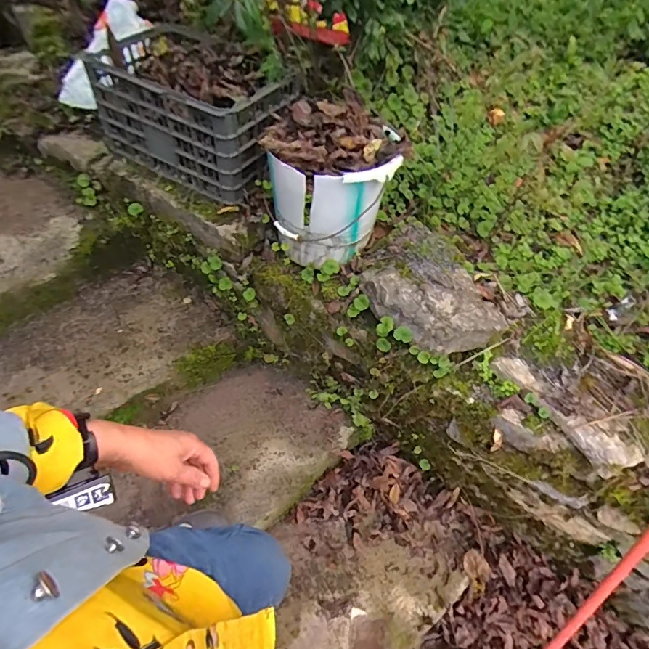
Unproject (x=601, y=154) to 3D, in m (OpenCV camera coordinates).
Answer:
(1.021, -0.628, 1.564)

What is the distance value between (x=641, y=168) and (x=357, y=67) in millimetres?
1072

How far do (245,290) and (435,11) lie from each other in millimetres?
1225

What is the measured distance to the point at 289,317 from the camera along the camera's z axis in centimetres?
120.4

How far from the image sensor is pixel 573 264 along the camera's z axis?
1.199 m

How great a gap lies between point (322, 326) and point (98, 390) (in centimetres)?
66.1

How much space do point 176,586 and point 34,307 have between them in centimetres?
115.6

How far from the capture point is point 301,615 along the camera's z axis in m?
1.129

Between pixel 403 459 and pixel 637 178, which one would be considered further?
pixel 637 178

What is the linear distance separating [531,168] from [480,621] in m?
1.444

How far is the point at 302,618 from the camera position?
3.694 ft

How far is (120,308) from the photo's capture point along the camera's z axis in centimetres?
135.9

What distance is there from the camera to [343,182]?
0.891m

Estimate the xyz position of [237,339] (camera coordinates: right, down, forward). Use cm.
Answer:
(-27.6, 4.7, 133.8)

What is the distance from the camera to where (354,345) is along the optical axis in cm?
109.2

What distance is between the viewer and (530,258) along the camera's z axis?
48.18 inches

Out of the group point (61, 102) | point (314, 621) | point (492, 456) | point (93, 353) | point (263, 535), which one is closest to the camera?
point (263, 535)

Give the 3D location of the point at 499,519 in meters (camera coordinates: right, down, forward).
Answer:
(0.514, 0.572, 1.244)

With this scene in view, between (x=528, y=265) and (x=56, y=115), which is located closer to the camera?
(x=528, y=265)

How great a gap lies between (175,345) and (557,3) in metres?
2.444

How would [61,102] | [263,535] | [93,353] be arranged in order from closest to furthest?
1. [263,535]
2. [93,353]
3. [61,102]

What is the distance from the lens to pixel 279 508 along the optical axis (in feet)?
3.963
